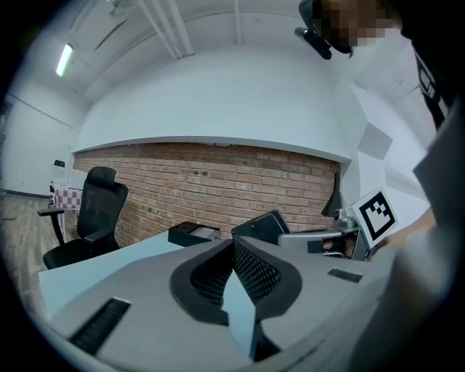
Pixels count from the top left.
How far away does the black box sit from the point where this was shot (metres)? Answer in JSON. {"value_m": 0.510}
